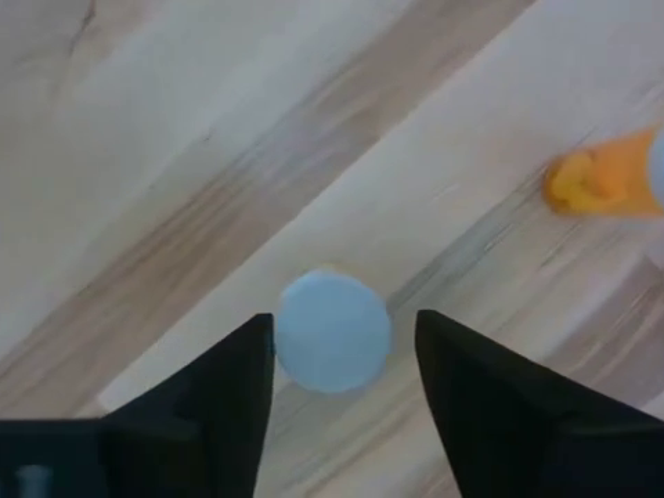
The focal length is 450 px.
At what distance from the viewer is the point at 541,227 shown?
162 millimetres

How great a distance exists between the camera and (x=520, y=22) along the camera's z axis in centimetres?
15.8

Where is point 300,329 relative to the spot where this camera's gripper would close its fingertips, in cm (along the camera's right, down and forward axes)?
(-1.0, 0.0, 0.1)

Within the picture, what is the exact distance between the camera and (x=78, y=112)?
0.159m

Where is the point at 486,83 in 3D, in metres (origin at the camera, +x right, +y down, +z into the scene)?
(0.053, -0.057, 0.159)

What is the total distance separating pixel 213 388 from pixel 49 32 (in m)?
0.160

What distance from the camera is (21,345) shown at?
163 mm

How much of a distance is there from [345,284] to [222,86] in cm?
9.2

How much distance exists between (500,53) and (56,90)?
16.0cm

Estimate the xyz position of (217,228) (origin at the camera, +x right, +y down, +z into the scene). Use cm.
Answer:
(-4.2, -0.7, 16.1)

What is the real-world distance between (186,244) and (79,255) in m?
0.041

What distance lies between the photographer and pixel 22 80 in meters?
0.158

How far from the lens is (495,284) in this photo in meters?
0.163

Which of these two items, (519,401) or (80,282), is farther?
(80,282)

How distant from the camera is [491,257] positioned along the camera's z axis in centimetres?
16.3

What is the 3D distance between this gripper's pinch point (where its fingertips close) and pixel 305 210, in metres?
0.063

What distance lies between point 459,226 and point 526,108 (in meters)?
0.046

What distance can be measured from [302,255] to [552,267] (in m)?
0.088

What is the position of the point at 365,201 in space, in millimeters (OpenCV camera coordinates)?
(12, -17, 161)

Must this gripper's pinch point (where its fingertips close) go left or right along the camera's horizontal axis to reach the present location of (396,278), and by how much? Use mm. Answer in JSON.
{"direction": "right", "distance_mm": 20}

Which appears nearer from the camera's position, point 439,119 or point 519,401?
point 519,401

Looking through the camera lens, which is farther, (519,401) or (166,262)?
(166,262)

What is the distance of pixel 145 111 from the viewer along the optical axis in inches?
6.25

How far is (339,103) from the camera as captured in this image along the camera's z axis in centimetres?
15.9

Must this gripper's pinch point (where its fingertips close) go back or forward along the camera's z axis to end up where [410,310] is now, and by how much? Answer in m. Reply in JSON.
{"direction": "forward", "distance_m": 0.054}
